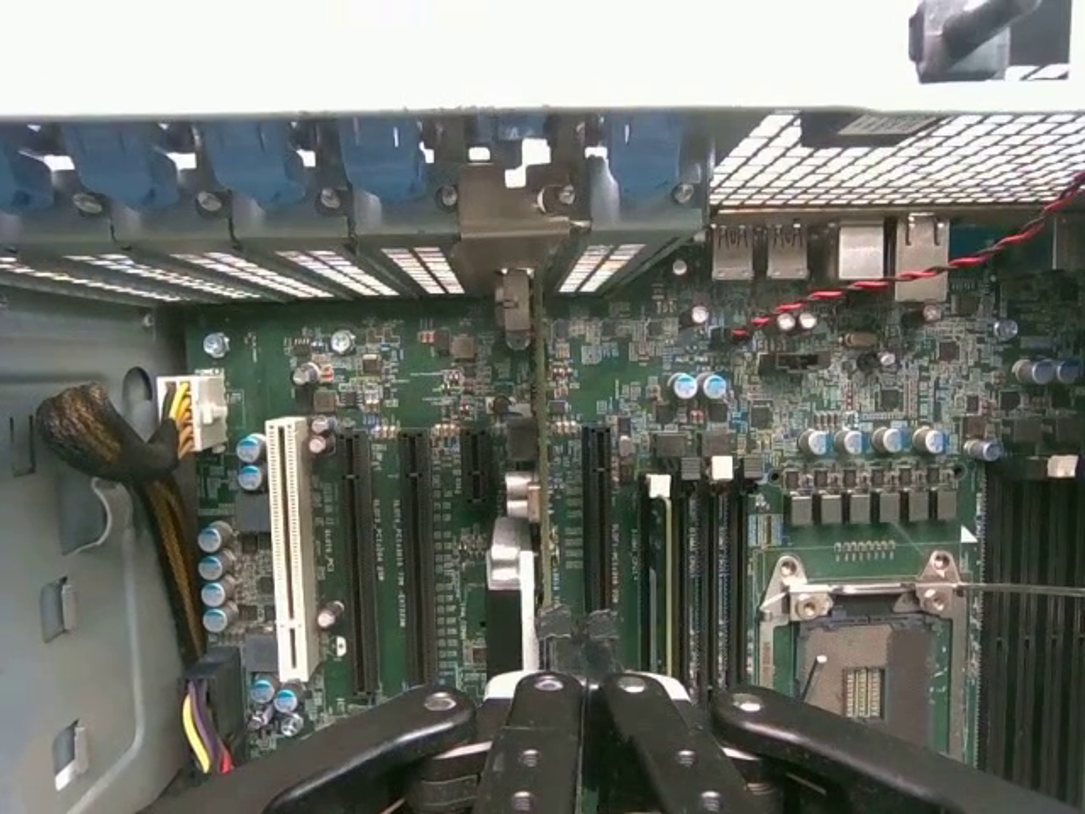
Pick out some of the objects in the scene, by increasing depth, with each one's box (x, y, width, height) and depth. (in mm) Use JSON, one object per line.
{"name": "blue plastic clip", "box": [61, 122, 119, 88], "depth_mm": 101}
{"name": "blue plastic clip", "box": [200, 120, 107, 90], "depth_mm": 102}
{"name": "blue plastic clip", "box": [604, 114, 81, 84], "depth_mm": 104}
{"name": "blue plastic clip", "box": [339, 119, 88, 85], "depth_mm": 104}
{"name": "black cable bundle", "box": [36, 383, 169, 282], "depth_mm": 155}
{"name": "white power connector", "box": [156, 375, 73, 76], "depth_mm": 209}
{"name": "white PCI slot", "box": [264, 417, 56, 265], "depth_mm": 213}
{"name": "silver capacitor", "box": [197, 521, 37, 34], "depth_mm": 220}
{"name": "black memory slot", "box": [459, 427, 36, 82], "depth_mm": 220}
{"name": "silver capacitor", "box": [197, 549, 39, 33], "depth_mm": 220}
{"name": "black memory slot", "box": [398, 431, 39, 254], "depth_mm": 220}
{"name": "black memory slot", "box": [581, 426, 33, 186], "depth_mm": 221}
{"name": "black memory slot", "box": [342, 431, 38, 263], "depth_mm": 225}
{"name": "silver capacitor", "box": [834, 429, 29, 27], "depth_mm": 226}
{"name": "black memory slot", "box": [698, 483, 28, 216], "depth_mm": 227}
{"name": "green motherboard", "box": [186, 244, 897, 517], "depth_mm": 228}
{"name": "silver capacitor", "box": [1012, 360, 44, 27], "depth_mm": 229}
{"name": "silver capacitor", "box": [963, 439, 41, 24], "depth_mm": 230}
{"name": "black memory slot", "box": [721, 482, 30, 203], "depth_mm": 230}

